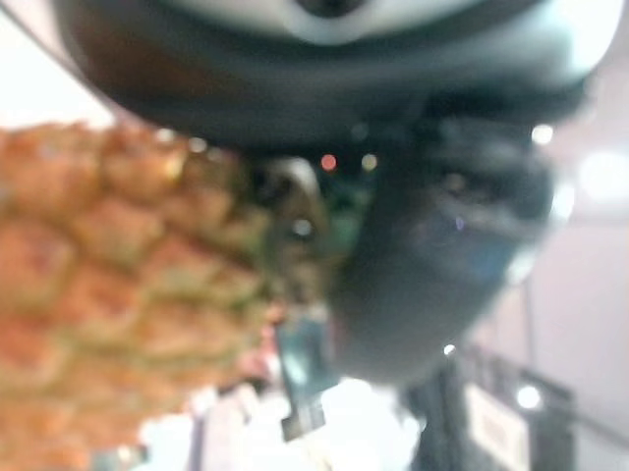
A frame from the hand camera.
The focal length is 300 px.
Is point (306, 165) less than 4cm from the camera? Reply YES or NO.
NO
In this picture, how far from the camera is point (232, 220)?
Approximately 7.4cm.
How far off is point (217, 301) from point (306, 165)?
Around 4.1cm, point to point.
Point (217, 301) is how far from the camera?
Roughly 7.7cm.
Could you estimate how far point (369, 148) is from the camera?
Approximately 6.8cm.
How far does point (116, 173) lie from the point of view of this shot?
The camera is 7.4cm from point (116, 173).
